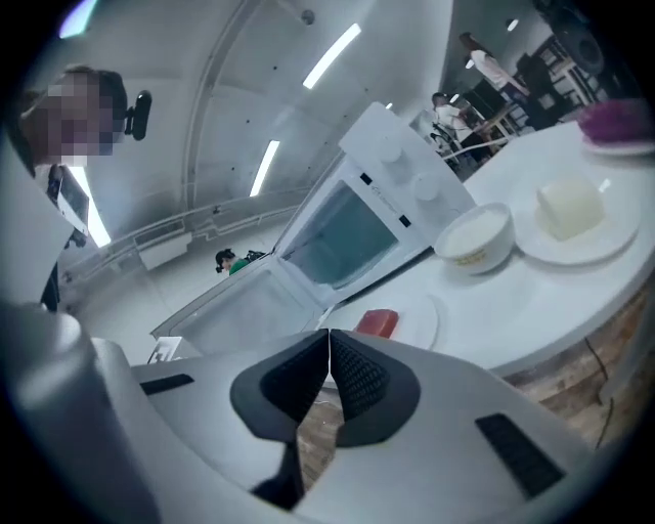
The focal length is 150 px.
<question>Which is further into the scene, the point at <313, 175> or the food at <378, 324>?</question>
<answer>the point at <313, 175></answer>
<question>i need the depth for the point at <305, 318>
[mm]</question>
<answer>around 387 millimeters</answer>
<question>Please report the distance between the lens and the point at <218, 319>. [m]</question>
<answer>around 0.272 meters</answer>
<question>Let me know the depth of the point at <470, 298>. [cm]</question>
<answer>around 12.3 centimeters</answer>
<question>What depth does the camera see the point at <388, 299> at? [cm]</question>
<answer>around 26.7 centimeters</answer>
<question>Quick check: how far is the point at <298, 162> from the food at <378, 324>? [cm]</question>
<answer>around 518.5 centimeters</answer>
